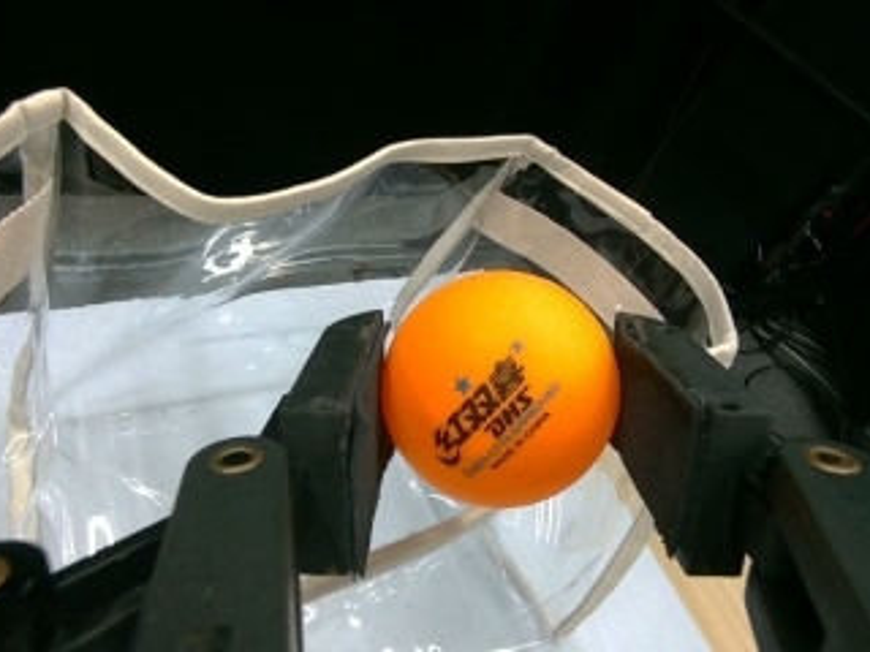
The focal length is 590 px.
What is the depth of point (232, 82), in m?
0.978
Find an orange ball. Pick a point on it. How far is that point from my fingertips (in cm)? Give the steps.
Where the fingertips would meet: pixel (496, 370), depth ≈ 11.2 cm
Orange ball: pixel (501, 373), depth ≈ 8.2 cm
Ahead = object depth - fingertip depth = 8.2 - 11.2 = -3.0 cm
Right of the fingertips ≈ -0.2 cm
Down from the fingertips ≈ -0.2 cm
Total distance = sqrt(ahead^2 + right^2 + down^2) = sqrt((-3.0)^2 + (-0.2)^2 + (-0.2)^2) = 3.0 cm
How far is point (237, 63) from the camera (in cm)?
95.9
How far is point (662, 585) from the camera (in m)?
0.376
